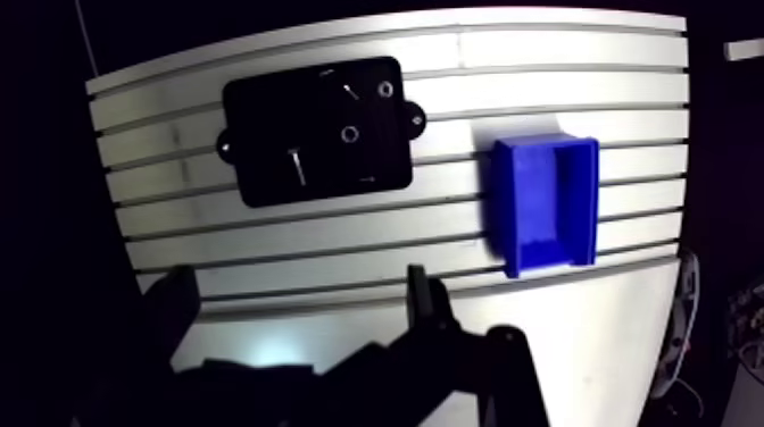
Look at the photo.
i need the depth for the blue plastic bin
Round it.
~20 inches.
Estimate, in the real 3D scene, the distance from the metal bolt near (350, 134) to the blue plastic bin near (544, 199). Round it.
~10 inches.
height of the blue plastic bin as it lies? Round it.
~3 inches.
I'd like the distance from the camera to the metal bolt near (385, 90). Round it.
~18 inches.
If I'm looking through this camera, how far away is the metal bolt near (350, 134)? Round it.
~19 inches.
